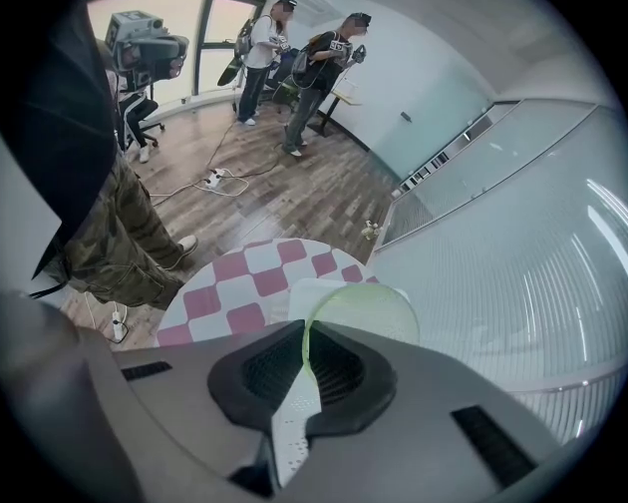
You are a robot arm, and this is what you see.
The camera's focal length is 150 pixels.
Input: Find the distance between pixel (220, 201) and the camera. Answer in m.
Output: 1.158
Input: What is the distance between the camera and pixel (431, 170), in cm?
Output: 231.0
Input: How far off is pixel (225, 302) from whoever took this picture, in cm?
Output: 33.0
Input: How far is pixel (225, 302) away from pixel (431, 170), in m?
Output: 3.616
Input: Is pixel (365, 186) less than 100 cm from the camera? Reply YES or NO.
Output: NO
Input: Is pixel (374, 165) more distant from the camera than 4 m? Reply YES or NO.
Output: NO
